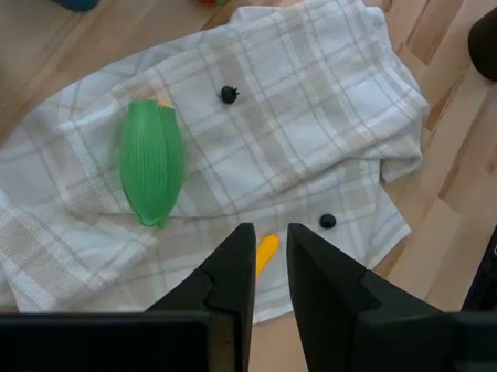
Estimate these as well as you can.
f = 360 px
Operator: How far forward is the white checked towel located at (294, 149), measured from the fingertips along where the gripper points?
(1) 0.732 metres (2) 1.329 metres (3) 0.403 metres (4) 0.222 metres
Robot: (4) 0.222 metres
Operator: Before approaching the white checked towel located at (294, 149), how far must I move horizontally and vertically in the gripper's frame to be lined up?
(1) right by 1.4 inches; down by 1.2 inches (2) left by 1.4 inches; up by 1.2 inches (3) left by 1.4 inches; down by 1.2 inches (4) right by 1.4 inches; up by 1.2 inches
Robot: (1) right by 1.4 inches; down by 1.2 inches
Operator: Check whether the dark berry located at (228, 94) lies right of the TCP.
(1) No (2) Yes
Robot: (1) No
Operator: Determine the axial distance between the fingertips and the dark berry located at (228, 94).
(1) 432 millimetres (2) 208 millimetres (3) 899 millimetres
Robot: (2) 208 millimetres
